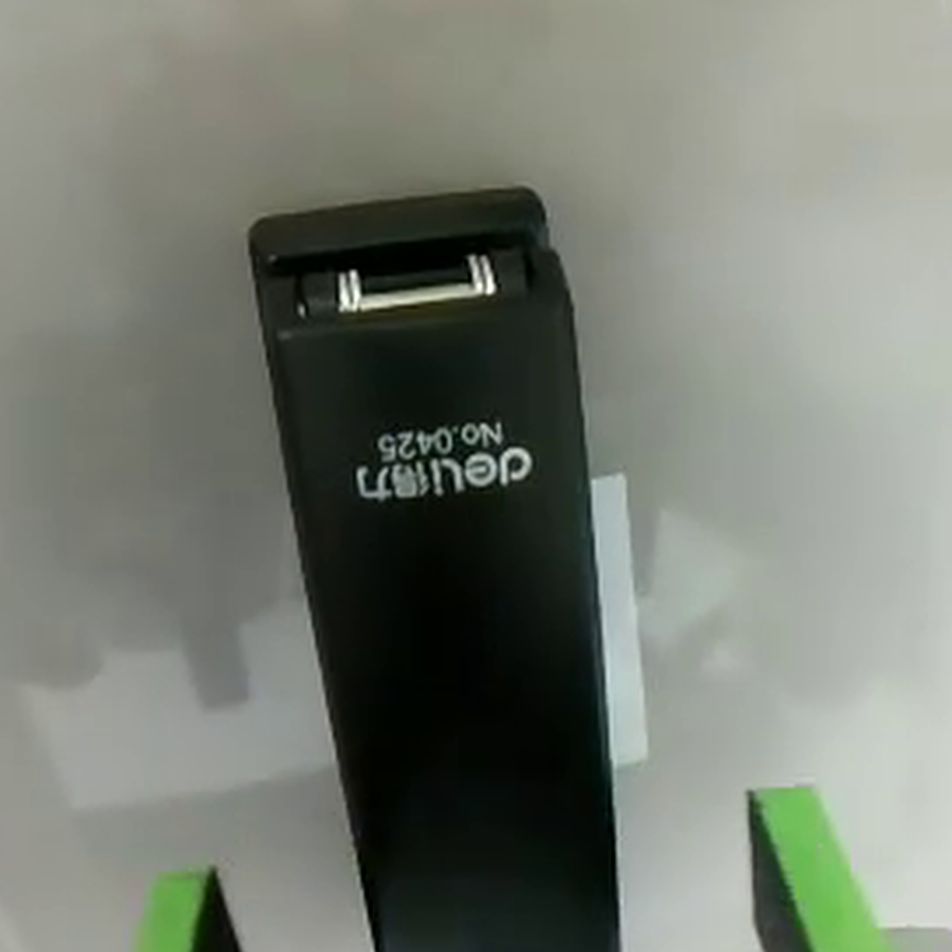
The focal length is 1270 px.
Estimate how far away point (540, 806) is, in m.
0.147
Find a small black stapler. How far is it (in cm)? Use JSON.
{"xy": [456, 715], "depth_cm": 14.0}
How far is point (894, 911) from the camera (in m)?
0.225
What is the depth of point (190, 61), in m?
0.132
